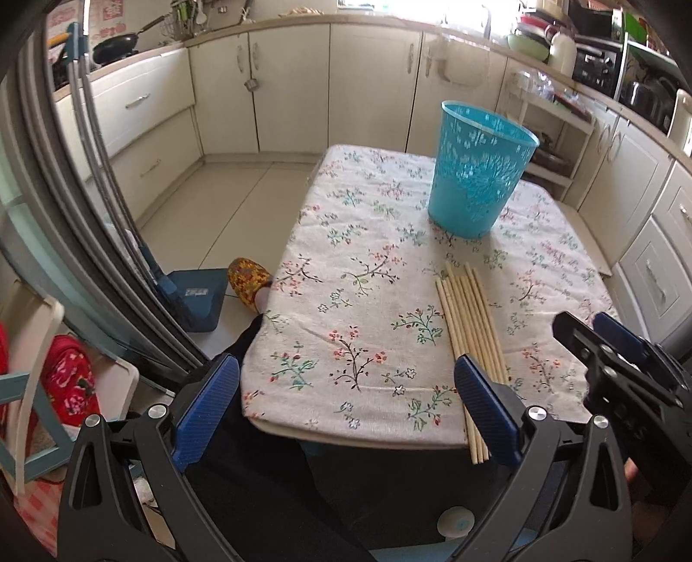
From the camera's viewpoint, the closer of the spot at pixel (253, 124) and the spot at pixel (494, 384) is the spot at pixel (494, 384).
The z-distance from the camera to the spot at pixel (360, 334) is 23.8 cm.
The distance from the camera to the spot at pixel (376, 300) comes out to 26.3 cm.
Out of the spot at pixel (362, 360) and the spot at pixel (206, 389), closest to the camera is the spot at pixel (206, 389).
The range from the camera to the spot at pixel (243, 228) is 96.7 cm.
